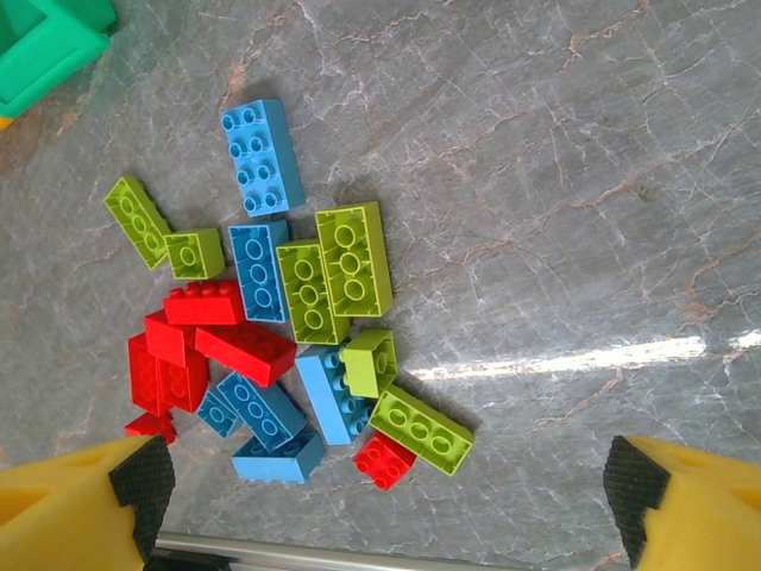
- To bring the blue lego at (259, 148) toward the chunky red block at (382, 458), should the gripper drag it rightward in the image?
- yes
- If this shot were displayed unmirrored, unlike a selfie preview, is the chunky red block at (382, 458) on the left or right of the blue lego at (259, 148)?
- right
